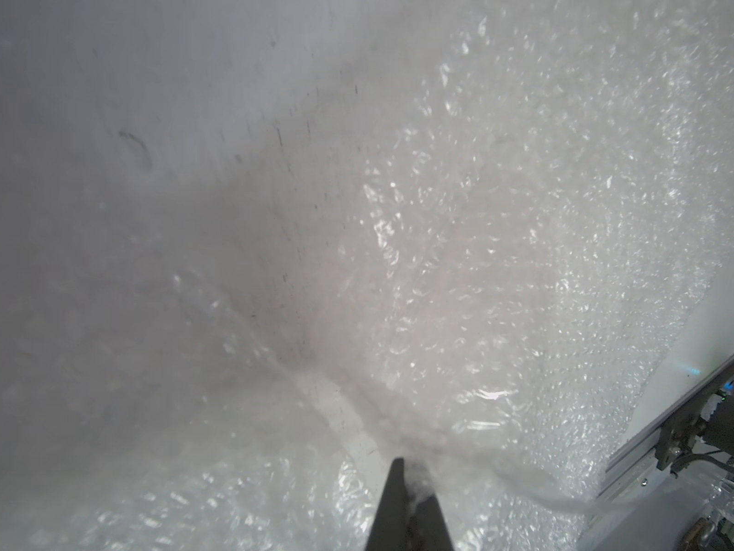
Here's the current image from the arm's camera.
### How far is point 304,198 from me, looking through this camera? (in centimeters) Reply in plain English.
It's about 10.1 centimetres away.

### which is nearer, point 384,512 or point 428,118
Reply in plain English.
Point 384,512, I think.

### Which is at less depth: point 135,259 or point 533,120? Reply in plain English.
Pretty sure it's point 135,259.

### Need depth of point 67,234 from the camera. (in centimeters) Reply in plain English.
Around 8.2 centimetres.

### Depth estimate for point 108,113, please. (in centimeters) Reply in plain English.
Looks like 8.0 centimetres.

